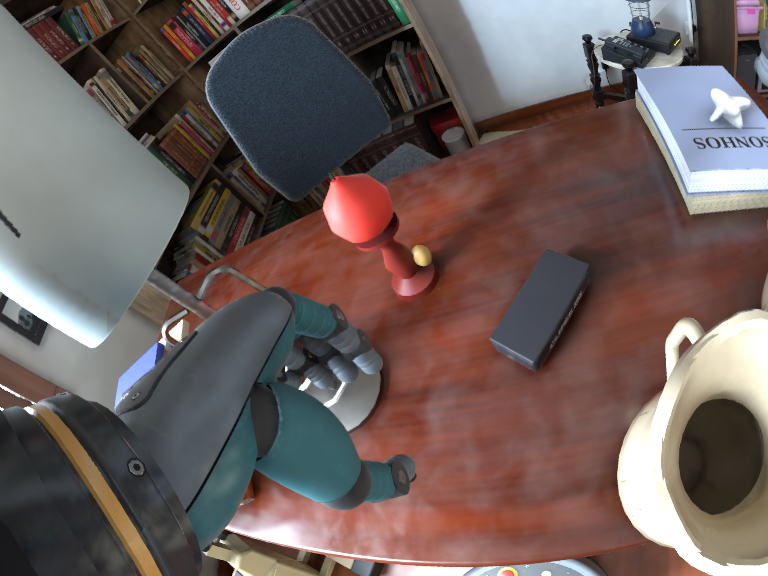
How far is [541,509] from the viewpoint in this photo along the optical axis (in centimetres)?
22.8

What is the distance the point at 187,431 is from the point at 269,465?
0.03 meters

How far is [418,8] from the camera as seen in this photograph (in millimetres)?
1234

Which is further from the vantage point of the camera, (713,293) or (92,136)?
(713,293)

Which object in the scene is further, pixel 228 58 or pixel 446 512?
pixel 228 58

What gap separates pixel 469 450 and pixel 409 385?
0.310 ft

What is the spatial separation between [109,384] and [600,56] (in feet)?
7.32

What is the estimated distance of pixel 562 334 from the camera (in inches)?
11.78

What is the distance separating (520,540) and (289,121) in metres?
1.09

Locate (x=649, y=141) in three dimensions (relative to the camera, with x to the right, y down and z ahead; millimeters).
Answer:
(348, -192, 344)

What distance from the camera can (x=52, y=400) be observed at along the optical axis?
0.05m

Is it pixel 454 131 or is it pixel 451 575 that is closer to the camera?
pixel 451 575

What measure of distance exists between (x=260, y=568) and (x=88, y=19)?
6.498 feet

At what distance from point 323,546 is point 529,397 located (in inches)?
10.11

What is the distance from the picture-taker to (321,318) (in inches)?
6.37

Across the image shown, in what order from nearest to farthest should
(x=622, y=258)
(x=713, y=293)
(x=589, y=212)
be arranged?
(x=713, y=293)
(x=622, y=258)
(x=589, y=212)

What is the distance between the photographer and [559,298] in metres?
0.29

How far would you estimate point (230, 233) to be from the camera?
1347 millimetres

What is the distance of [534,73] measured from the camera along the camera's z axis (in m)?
1.44

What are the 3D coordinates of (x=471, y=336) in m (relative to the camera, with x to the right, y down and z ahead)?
(0.088, 0.049, 0.348)

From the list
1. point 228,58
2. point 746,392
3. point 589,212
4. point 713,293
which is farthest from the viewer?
point 228,58

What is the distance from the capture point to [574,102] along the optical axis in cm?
151.7

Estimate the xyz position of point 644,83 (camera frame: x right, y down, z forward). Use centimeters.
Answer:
(33.8, -26.5, 31.6)
